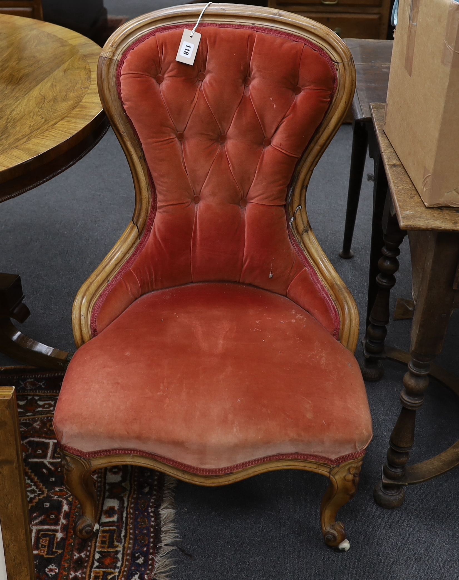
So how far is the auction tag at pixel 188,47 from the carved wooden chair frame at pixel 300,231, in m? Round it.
About 0.4 m, straight-line.
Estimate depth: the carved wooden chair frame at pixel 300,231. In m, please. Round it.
Maybe 1.8 m.
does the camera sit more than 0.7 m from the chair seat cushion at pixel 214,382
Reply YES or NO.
YES
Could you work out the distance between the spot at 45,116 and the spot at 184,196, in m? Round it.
roughly 0.3 m
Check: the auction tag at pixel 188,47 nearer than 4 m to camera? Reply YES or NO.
YES
